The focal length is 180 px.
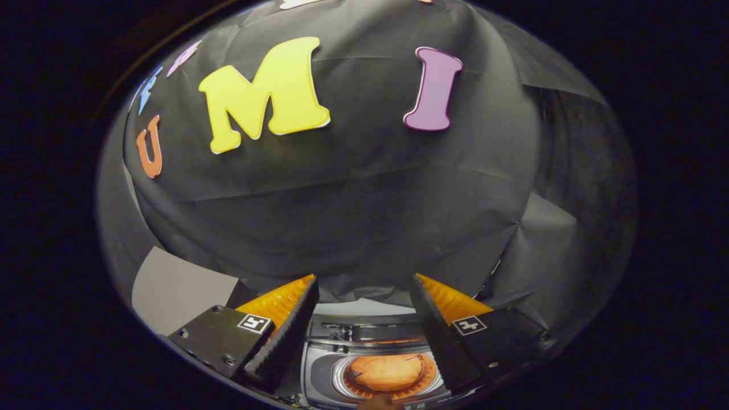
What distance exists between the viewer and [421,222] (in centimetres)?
61.2

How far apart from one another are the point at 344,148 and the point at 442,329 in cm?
43.6

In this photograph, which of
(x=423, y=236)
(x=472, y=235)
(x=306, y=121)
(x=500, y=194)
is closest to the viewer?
(x=306, y=121)

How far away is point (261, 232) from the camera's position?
23.04 inches

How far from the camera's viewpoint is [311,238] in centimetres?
63.0

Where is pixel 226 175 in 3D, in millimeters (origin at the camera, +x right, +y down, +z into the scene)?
(-425, -108, 414)

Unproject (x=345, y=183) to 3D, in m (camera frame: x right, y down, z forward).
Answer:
(-0.064, -0.075, 0.490)

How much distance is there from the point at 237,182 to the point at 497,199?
0.783 meters

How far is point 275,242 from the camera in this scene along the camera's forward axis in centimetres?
63.4

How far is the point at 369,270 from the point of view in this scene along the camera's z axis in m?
0.852

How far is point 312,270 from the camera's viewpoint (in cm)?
84.2

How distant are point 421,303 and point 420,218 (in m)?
0.512

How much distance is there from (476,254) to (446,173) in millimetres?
380

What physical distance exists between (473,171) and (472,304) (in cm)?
47.1

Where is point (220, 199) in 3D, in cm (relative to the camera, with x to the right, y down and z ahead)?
(-50.1, -3.2, 46.2)

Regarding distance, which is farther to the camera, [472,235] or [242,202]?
[472,235]

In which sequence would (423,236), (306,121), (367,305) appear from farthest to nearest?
(367,305), (423,236), (306,121)

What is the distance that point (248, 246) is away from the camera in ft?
2.092

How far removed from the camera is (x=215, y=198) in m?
0.458

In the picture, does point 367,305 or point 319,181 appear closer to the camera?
point 319,181

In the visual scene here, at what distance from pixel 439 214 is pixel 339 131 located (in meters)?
0.418

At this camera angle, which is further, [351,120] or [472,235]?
[472,235]

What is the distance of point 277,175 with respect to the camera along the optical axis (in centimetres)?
44.5
